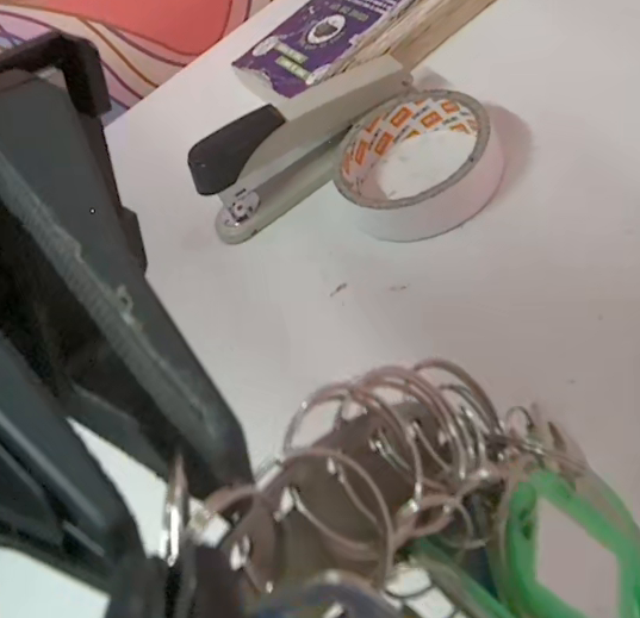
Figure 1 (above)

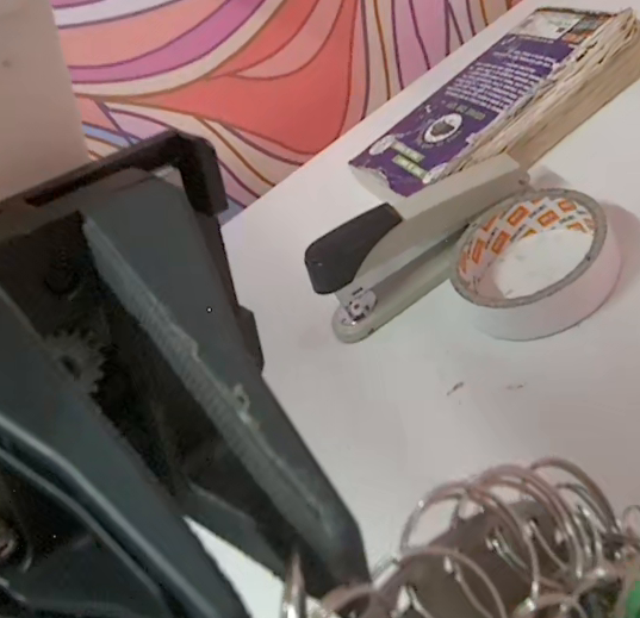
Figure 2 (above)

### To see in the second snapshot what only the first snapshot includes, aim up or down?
Down

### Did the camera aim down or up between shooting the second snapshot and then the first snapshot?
Down

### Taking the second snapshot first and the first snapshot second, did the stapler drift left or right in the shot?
Left

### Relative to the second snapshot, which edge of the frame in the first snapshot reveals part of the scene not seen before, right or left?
Right

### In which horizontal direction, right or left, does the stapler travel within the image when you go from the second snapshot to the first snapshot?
Left

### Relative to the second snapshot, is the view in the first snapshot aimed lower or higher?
Lower

